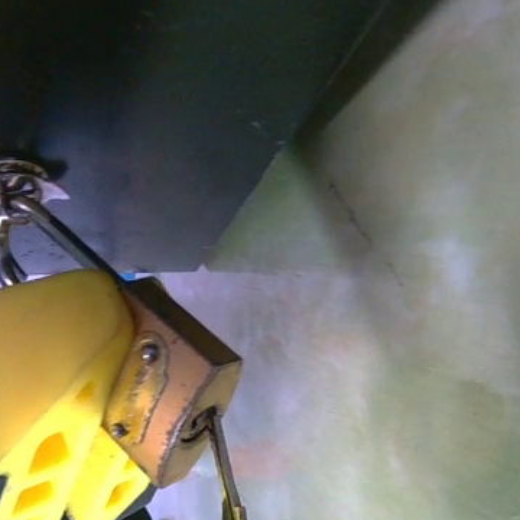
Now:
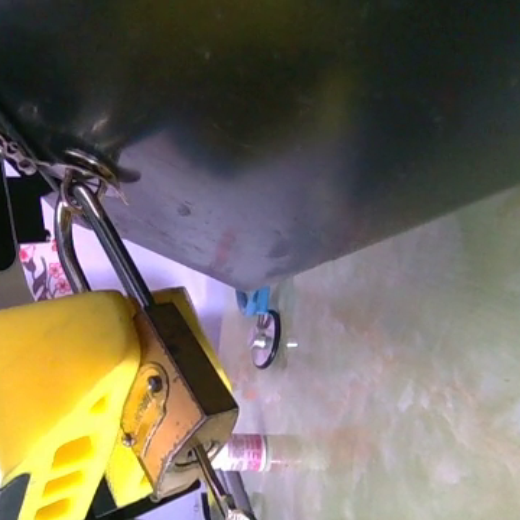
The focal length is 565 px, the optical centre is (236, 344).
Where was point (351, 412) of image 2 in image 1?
hidden
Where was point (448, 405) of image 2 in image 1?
[278, 323]
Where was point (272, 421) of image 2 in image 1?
hidden
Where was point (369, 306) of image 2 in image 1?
[208, 257]
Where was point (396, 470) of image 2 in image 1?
[248, 422]
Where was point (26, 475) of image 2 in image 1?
moved
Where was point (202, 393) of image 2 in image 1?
moved
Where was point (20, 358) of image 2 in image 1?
moved
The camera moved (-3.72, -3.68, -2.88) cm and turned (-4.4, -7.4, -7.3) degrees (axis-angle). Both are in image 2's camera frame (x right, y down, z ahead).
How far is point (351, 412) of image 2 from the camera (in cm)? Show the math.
Match in image 1: hidden, so can't triangulate
Depth by eye ≈ 27.5 cm
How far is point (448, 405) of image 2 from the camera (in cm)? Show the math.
Match in image 1: (278, 323)
Lens distortion: small
Without the rotation = (278, 323) rotated by (4.4, 7.4, 7.3) degrees = (358, 289)
Parallax in y = 289 − 405 = -116 px
Pixels from centre = 289 − 344 = -55 px
Depth = (focal length × move down − pixels from centre × move ahead) / parallax = (565 × (-3.68) − (-55) × (-2.88)) / (-116) = (-2079.2 − 158.4) / (-116) = -2237.6 / (-116) = 19.3 cm
